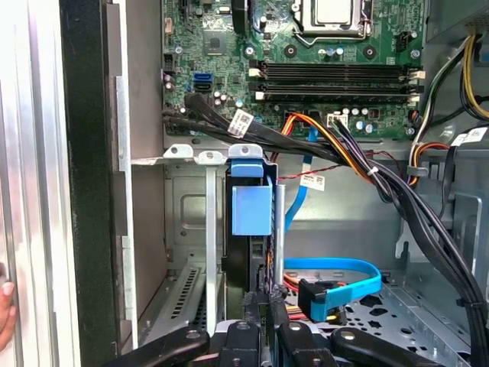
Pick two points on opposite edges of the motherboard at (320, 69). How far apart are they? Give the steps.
Physical size ≈ 23.5 cm
Opposite edges: (163, 69), (421, 69)
Size in the image = 421 − 163 = 258 px
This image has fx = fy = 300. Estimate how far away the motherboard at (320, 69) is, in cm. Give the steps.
Depth = focal length × physical size ÷ size in the image = 300 × 23.5 ÷ 258 = 27.3 cm
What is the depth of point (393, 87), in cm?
27.9
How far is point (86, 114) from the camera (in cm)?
13.5
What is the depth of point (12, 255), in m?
0.325
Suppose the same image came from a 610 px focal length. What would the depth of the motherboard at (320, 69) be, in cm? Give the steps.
Depth = focal length × physical size ÷ size in the image = 610 × 23.5 ÷ 258 = 55.6 cm
